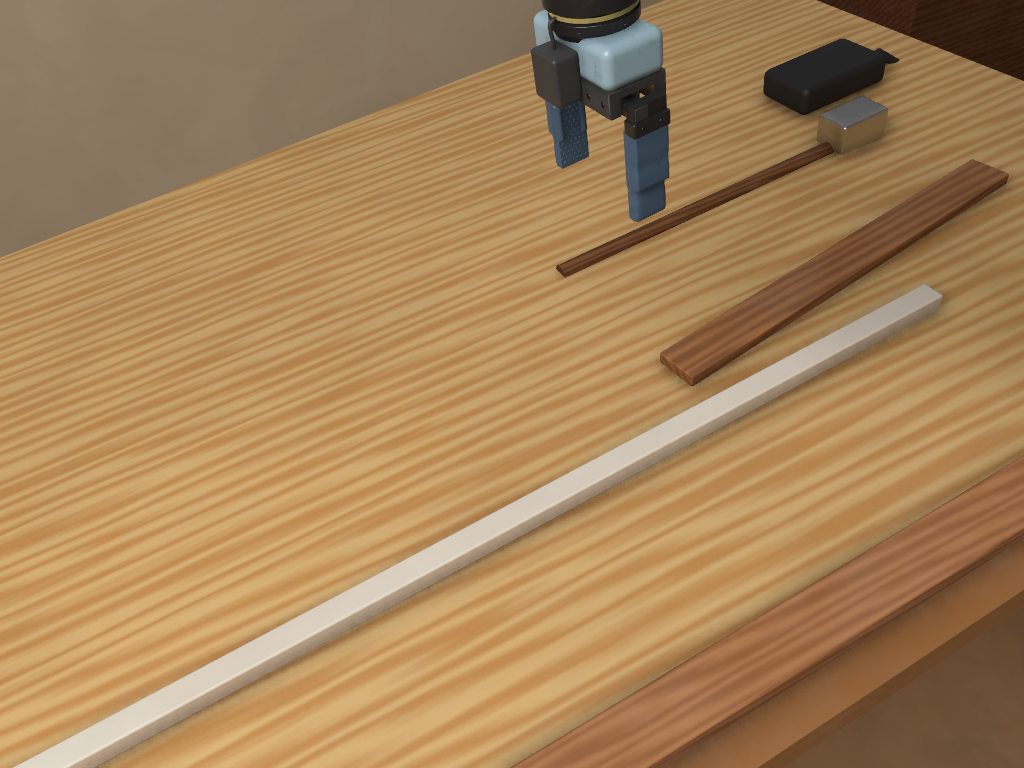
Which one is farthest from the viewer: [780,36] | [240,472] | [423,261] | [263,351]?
[780,36]

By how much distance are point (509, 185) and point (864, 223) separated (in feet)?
1.825

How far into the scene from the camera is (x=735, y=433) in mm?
947

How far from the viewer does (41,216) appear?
8.467ft

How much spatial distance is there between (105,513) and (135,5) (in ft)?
6.328

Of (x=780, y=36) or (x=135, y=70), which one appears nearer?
(x=780, y=36)

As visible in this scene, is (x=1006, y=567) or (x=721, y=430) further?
(x=721, y=430)

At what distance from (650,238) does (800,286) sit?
0.795ft

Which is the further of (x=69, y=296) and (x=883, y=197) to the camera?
(x=69, y=296)

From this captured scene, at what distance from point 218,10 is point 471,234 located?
5.516ft

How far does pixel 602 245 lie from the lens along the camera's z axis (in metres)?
1.207

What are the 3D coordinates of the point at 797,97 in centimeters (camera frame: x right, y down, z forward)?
(47.6, -47.7, 137.1)

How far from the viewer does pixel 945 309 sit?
3.386 feet

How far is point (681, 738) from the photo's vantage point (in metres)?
0.695

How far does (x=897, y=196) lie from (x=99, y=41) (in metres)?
2.225

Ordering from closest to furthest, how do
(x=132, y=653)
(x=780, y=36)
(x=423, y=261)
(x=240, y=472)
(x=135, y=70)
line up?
1. (x=132, y=653)
2. (x=240, y=472)
3. (x=423, y=261)
4. (x=780, y=36)
5. (x=135, y=70)

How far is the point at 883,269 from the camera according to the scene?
3.608ft

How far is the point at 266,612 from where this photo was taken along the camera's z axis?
2.876ft

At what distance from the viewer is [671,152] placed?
1.373 metres

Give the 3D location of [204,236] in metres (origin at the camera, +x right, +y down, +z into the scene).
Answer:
(-0.527, -0.253, 1.412)

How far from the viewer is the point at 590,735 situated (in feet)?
2.323

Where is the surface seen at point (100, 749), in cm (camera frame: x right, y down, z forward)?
(-38.7, 34.3, 77.3)

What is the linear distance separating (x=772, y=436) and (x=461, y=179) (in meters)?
0.737
